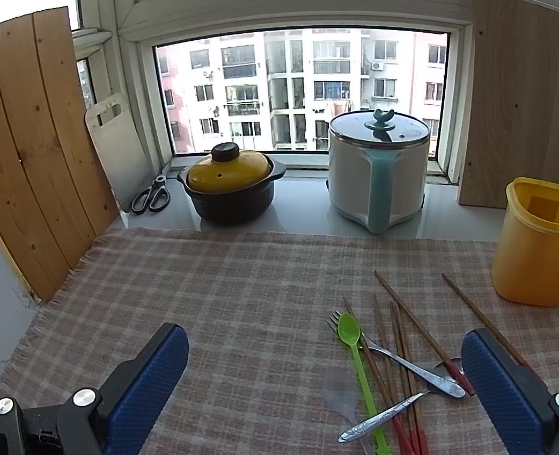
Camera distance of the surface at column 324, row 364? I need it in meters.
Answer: approximately 0.340 meters
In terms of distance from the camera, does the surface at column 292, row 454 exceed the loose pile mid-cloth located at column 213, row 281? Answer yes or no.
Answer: no
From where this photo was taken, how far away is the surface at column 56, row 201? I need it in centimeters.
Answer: approximately 47.4 centimeters
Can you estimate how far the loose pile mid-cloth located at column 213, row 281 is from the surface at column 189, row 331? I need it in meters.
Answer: approximately 0.088 meters
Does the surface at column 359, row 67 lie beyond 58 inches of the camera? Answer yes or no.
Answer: no
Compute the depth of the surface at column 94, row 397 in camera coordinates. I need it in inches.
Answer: approximately 2.7 inches
